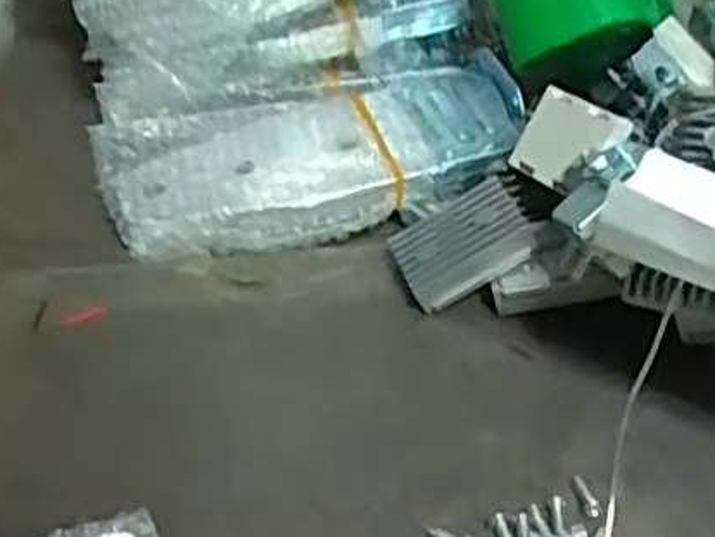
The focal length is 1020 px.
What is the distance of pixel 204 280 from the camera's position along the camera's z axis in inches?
13.87

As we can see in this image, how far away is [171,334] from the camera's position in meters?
0.335

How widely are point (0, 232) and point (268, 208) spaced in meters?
0.102

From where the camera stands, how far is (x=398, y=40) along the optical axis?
0.435m

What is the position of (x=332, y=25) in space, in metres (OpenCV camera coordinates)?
(-0.010, -0.100, 0.421)

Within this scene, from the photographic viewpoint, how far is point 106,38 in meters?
0.403

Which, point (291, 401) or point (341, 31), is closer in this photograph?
point (291, 401)

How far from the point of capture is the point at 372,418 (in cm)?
30.2

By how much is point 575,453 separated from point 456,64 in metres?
0.196

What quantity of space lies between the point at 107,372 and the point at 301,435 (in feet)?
0.231

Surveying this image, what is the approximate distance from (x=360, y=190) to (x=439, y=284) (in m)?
0.051

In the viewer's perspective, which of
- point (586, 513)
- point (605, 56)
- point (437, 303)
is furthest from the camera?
point (605, 56)

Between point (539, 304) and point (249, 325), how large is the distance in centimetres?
9.9

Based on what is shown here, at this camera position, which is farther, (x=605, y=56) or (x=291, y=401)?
(x=605, y=56)

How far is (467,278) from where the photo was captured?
0.345m

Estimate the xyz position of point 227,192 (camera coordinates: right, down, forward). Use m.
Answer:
(-0.047, -0.027, 0.368)

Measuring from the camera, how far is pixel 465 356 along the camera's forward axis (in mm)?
334

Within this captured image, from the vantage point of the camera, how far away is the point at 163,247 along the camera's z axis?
1.181 feet

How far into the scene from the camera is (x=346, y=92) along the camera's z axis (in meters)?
0.422

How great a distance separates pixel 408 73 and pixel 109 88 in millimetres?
125

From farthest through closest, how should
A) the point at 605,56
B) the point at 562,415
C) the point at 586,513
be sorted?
the point at 605,56 > the point at 562,415 > the point at 586,513

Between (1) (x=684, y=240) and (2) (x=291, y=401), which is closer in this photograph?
(1) (x=684, y=240)

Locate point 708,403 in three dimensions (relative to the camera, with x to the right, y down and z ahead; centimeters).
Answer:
(11.2, 4.3, 32.4)
